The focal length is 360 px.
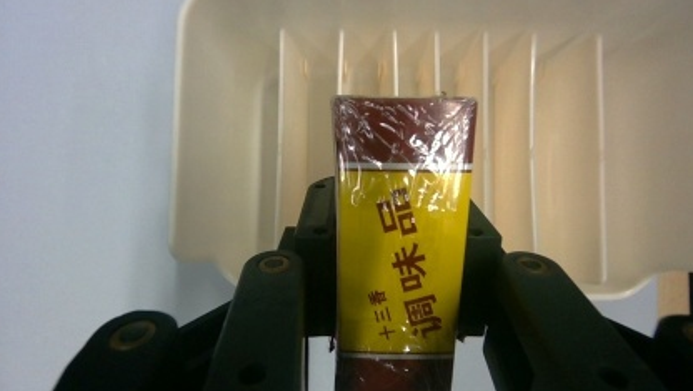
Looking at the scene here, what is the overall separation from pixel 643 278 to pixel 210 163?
22.5cm

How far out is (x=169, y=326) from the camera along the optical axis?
0.060m

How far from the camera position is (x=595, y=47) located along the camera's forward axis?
0.184 meters

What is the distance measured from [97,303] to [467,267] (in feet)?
0.851

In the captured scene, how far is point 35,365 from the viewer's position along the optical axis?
0.241 meters

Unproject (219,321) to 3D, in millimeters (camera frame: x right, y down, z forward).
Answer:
(-25, 25, 70)

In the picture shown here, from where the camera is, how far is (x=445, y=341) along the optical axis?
7.8cm

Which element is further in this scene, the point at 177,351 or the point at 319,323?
the point at 319,323

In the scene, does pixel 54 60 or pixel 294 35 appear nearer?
pixel 294 35

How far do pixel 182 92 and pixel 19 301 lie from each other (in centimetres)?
21.2

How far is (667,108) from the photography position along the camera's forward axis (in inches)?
6.92

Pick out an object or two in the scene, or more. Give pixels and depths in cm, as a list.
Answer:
- cream slotted tray (220, 163): 18.5 cm
- packet (403, 247): 7.5 cm

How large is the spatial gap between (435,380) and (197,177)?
131 mm

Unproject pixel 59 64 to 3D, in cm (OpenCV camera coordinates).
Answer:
(-20.2, -9.3, 25.4)

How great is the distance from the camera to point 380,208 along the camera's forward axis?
0.074 metres

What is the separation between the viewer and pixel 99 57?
0.253 metres

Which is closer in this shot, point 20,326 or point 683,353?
point 683,353

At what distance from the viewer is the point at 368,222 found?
2.93 inches
